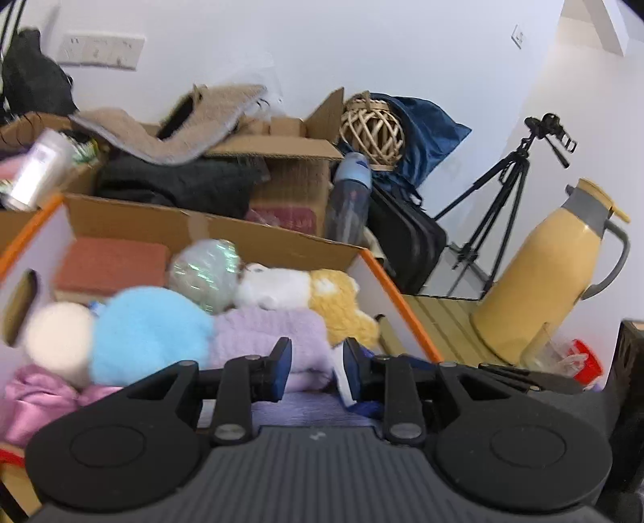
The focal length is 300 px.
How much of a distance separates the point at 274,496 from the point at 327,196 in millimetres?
499

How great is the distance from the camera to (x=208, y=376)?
0.301 ft

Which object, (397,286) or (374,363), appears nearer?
(374,363)

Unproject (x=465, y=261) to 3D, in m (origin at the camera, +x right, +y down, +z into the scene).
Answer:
(0.545, -0.032, 1.029)

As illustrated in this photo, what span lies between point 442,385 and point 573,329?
187.3cm

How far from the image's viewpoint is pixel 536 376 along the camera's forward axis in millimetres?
165

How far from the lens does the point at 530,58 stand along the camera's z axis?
0.804 meters

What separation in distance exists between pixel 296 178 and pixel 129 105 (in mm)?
550

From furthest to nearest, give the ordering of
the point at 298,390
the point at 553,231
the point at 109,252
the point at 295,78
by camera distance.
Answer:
the point at 295,78
the point at 553,231
the point at 109,252
the point at 298,390

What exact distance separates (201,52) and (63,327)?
735 millimetres

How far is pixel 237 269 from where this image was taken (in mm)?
247

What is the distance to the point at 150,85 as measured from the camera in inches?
22.43

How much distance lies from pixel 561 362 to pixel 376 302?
241mm

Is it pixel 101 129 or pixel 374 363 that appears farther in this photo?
pixel 101 129

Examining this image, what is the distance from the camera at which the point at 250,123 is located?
638 millimetres

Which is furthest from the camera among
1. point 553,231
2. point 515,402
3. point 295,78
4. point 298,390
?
point 295,78

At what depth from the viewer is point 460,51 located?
2.443 feet

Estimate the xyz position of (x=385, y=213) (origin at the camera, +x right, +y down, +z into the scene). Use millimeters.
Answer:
(113, -96, 497)

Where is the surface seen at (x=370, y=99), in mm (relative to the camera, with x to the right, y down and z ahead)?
(136, -451, 697)

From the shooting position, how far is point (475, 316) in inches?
17.75

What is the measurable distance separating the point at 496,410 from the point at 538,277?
0.396m

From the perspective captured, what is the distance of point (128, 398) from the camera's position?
0.065 meters

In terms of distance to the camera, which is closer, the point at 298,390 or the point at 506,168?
the point at 298,390
